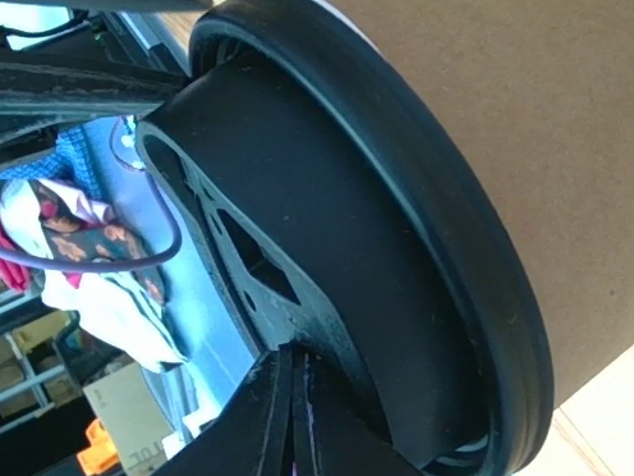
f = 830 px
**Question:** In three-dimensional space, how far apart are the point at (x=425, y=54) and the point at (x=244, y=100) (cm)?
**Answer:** Around 2.5cm

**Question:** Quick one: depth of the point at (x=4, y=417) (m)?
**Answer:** Around 4.275m

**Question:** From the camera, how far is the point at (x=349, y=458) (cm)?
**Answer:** Around 9.3cm

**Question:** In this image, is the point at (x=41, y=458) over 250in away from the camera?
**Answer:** No

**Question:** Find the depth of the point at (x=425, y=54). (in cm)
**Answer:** Around 11.0cm

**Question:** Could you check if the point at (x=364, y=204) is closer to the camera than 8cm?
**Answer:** No

